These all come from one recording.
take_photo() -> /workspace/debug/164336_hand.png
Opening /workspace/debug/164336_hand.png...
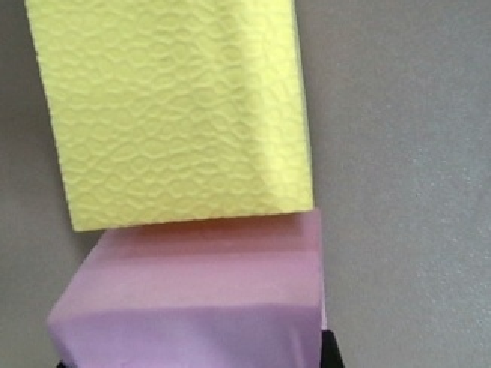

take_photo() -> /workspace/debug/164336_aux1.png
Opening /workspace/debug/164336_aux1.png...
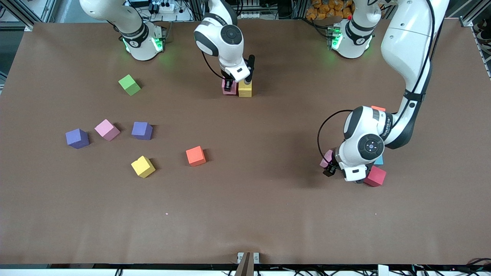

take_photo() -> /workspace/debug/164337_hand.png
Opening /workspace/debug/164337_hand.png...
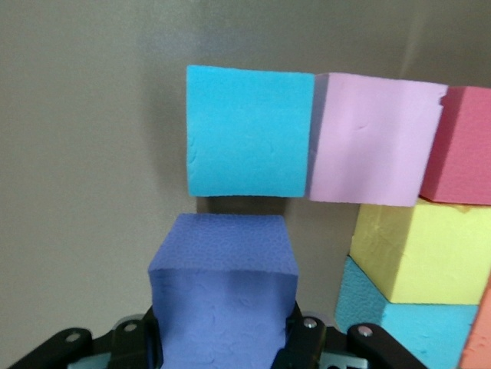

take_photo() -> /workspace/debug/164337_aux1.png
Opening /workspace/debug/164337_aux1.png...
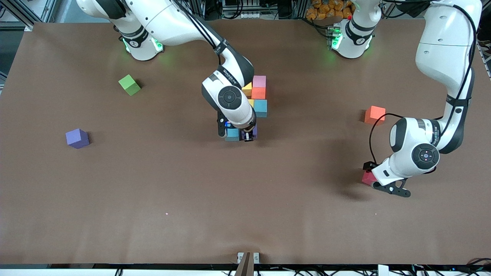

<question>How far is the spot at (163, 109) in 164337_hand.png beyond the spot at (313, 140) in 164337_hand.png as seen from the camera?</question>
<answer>45 mm</answer>
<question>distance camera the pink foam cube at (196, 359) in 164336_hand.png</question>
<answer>133 mm</answer>
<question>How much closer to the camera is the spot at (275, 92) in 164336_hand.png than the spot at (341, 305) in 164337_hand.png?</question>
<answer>110 mm</answer>
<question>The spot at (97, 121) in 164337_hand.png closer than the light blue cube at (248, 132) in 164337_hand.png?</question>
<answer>no</answer>
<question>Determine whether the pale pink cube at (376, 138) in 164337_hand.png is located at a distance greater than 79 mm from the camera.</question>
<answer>yes</answer>
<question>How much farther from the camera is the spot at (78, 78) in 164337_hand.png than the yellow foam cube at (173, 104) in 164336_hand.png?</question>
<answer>51 mm</answer>
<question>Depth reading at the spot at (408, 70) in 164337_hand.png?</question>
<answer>195 mm</answer>
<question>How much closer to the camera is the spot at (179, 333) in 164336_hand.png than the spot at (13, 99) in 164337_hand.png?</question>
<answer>49 mm</answer>
